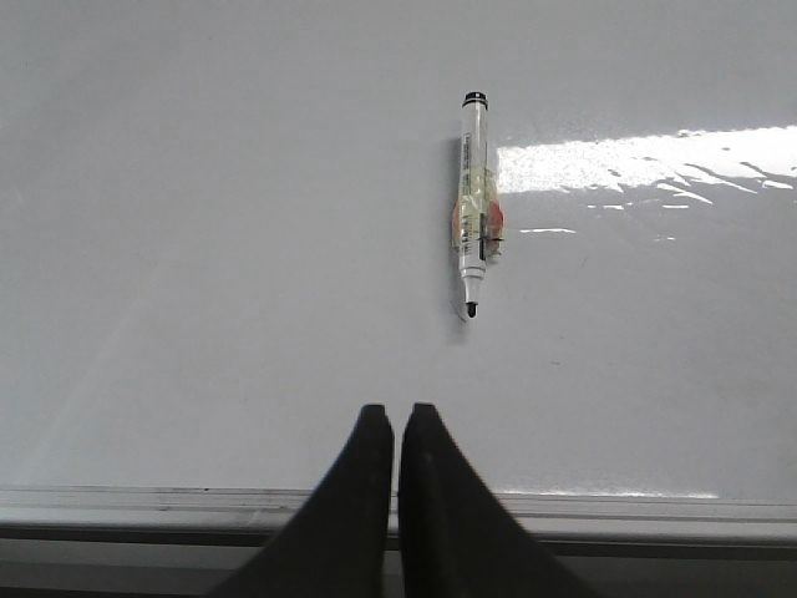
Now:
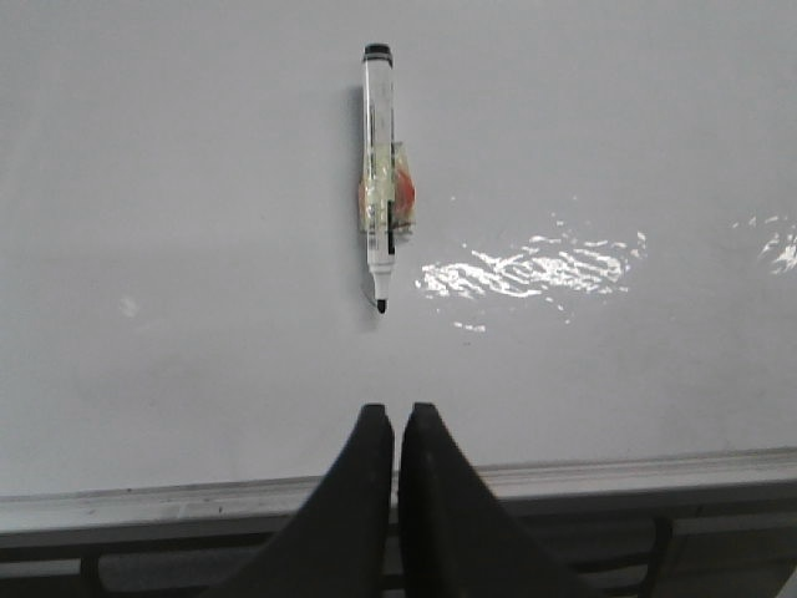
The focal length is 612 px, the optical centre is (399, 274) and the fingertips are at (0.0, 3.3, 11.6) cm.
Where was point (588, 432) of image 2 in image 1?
[690, 467]
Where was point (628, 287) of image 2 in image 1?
[726, 313]
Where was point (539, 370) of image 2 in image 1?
[634, 394]
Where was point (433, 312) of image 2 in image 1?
[522, 330]
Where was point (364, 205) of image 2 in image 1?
[457, 222]
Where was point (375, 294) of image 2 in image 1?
[465, 302]
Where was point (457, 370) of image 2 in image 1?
[546, 389]
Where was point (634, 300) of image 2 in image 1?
[732, 327]
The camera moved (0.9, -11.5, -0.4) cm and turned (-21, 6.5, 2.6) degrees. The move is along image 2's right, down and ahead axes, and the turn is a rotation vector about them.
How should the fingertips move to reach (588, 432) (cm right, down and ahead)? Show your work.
Match in image 1: (690, 467)
Lens distortion: small
With the camera's turn undone = (690, 467) rotated by (21, -6.5, -2.6) degrees = (602, 223)
Disparity in y = 223 - 432 = -209 px
Pixels from centre = 223 - 274 = -51 px
Depth = (focal length * move down - pixels from centre * move ahead) / disparity = (612 * (-11.5) - (-51) * (-0.4)) / (-209) = (-7038 - 20.4) / (-209) = -7058.4 / (-209) = 33.8 cm
Right of the camera = (x - centre x) * depth / focal length = (588 - 399) * 33.8 / 612 = 10.4 cm
Down from the camera = (y - centre y) * depth / focal length = (432 - 274) * 33.8 / 612 = 8.7 cm
From the fingertips = (right, down, depth) - fingertips = (10.4, 8.7, 33.8) - (0.0, 3.3, 11.6) = (10.4, 5.4, 22.2) cm
Between the fingers? no
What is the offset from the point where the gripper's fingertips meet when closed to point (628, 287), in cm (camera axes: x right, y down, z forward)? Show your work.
Match in image 1: (726, 313)
Lens distortion: small
With the camera's turn undone = (726, 313) rotated by (21, -6.5, -2.6) degrees = (651, 73)
Disparity in y = 73 - 287 = -214 px
Pixels from centre = 73 - 274 = -201 px
Depth = (focal length * move down - pixels from centre * move ahead) / disparity = (612 * (-11.5) - (-201) * (-0.4)) / (-214) = (-7038 - 80.4) / (-214) = -7118.4 / (-214) = 33.3 cm
Right of the camera = (x - centre x) * depth / focal length = (628 - 399) * 33.3 / 612 = 12.5 cm
Down from the camera = (y - centre y) * depth / focal length = (287 - 274) * 33.3 / 612 = 0.7 cm
From the fingertips = (right, down, depth) - fingertips = (12.5, 0.7, 33.3) - (0.0, 3.3, 11.6) = (12.5, -2.6, 21.7) cm
Between the fingers? no
